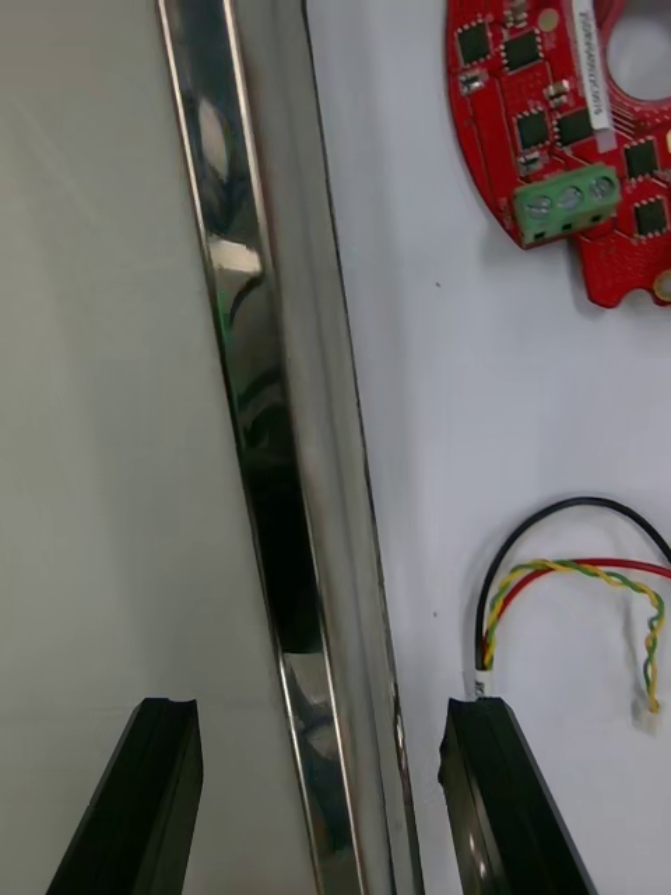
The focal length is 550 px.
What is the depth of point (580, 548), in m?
0.130
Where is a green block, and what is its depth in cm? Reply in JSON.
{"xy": [566, 203], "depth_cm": 9.6}
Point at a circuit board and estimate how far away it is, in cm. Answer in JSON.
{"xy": [537, 113], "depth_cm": 10.3}
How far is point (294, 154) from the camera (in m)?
0.091
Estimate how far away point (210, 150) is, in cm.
8.6
